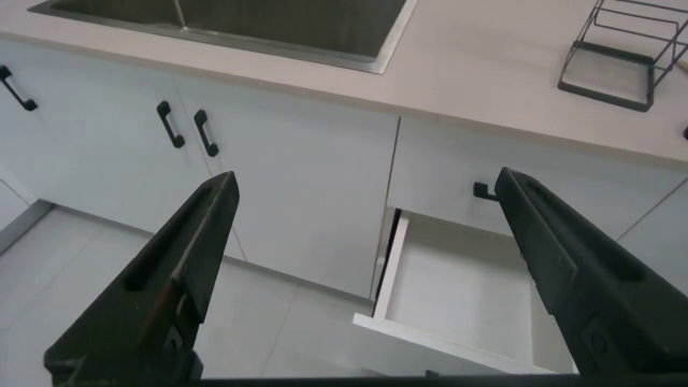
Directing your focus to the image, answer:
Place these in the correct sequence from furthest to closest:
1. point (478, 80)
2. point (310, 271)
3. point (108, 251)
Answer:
point (108, 251) → point (310, 271) → point (478, 80)

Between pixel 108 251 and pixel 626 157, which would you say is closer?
pixel 626 157

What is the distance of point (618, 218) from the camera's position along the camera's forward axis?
1.726 feet

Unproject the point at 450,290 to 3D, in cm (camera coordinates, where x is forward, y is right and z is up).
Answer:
(74.1, 23.9, -20.1)

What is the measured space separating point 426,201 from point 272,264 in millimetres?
554

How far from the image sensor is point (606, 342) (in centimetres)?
7.6

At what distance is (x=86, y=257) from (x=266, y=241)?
27.43 inches

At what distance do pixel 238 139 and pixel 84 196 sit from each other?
70.4 centimetres

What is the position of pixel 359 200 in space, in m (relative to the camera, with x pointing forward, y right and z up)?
(0.678, 0.041, -0.009)

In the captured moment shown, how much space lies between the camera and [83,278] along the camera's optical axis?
3.669 feet

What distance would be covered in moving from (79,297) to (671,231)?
144.6 cm

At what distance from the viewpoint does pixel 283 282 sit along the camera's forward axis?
1.120 metres

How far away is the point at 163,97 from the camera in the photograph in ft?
2.027

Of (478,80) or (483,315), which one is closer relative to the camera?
(478,80)

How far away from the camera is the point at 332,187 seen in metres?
0.673

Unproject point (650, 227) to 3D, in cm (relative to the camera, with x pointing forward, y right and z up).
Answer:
(52.1, 47.7, -4.8)

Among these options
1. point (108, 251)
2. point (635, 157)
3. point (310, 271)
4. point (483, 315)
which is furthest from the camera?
point (108, 251)

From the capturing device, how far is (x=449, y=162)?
542 millimetres

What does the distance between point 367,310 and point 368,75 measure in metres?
0.759

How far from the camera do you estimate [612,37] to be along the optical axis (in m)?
0.632

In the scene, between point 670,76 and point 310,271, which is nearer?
point 670,76

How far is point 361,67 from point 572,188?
0.361 meters

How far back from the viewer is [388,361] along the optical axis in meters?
0.604
